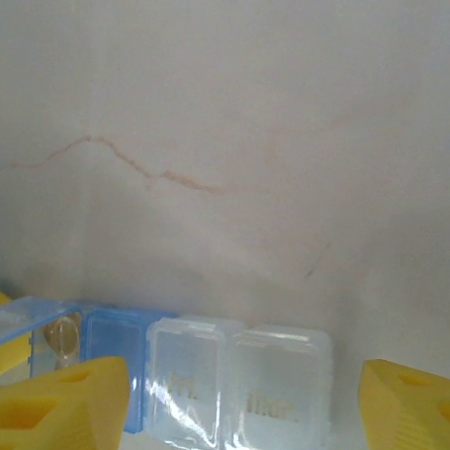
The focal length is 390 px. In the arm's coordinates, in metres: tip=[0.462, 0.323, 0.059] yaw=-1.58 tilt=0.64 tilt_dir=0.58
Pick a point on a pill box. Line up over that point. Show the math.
Pill box: at (186, 345)
Where the gripper would land: (273, 354)
Error right in the image ≈ -0.026 m
Error up in the image ≈ 0.002 m
Image right, in the arm's axes = (cos(yaw), sin(yaw)) = (cos(-1.58), sin(-1.58)) = (-0.009, -1.000)
Image up, in the arm's axes = (-sin(yaw), cos(yaw)) = (1.000, -0.009)
Move = error right × image right + error up × image up = -0.026 × (-0.009, -1.000) + 0.002 × (1.000, -0.009) = (0.002, 0.026) m
Target = tip + move = (0.462, 0.323) + (0.002, 0.026) = (0.464, 0.349) m
Distance to move = √(0.002² + 0.026²) = 0.026 m
Lined up before moving (within 0.02 m)? 0.026 ≥ 0.02, so no
